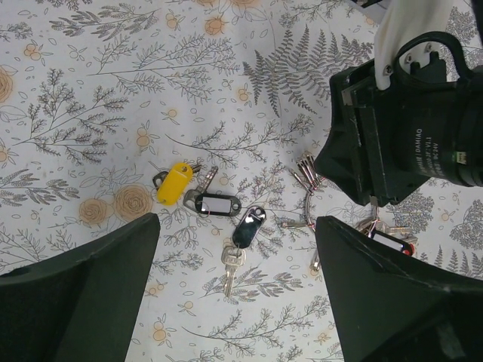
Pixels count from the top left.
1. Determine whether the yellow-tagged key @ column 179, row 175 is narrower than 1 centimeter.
no
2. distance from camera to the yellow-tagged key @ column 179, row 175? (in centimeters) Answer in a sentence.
Measured from the camera, the yellow-tagged key @ column 179, row 175 is 30.3 centimeters away.
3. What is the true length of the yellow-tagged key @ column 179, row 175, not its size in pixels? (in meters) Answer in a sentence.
The overall length of the yellow-tagged key @ column 179, row 175 works out to 0.049 meters.
